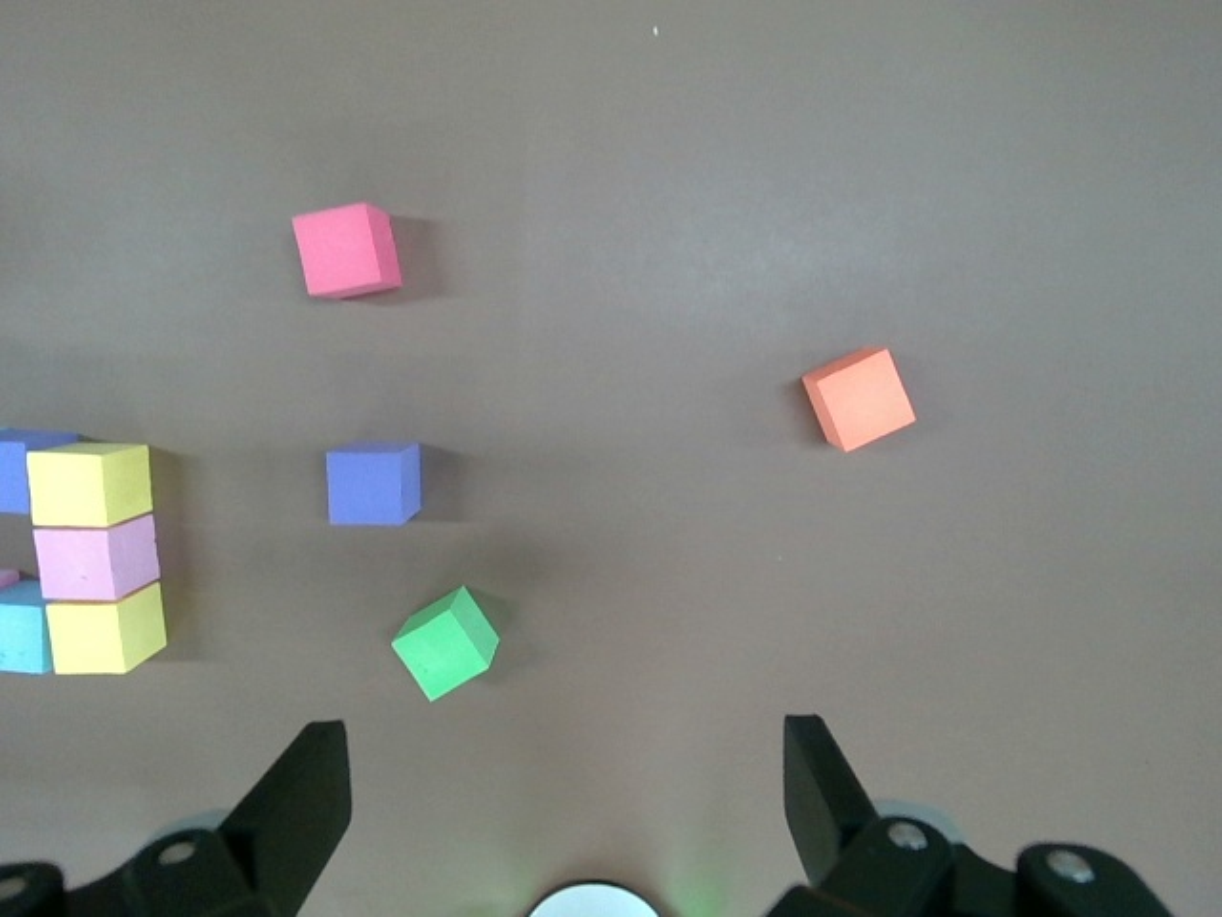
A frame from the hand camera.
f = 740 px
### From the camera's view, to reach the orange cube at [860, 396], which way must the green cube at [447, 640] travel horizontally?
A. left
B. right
B.

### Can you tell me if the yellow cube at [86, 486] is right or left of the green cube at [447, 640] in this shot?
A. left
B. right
A.

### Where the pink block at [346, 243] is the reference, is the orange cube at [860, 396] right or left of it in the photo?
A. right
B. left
A.

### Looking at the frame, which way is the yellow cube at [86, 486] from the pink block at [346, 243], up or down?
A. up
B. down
B.

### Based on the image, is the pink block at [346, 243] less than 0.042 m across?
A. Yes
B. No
B.

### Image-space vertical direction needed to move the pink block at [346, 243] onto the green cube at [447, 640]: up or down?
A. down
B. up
A.

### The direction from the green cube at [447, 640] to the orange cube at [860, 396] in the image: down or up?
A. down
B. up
B.

